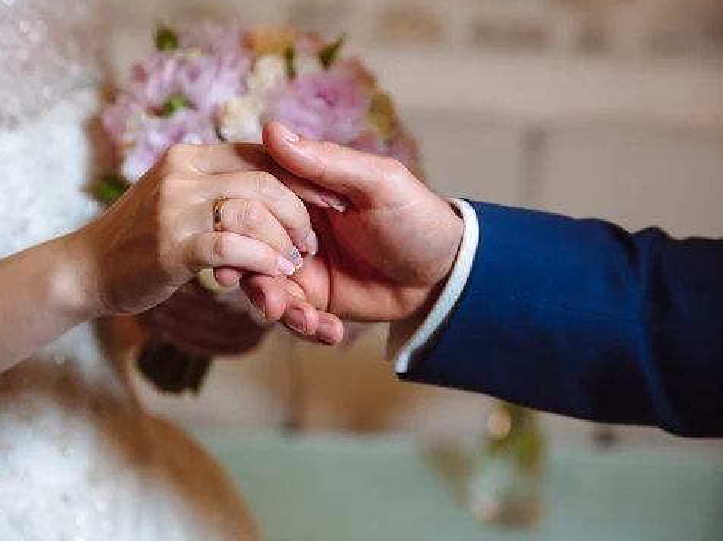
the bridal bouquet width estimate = 24.5 centimeters
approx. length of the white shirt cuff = 10.6 centimeters
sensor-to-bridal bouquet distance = 92.7 centimeters
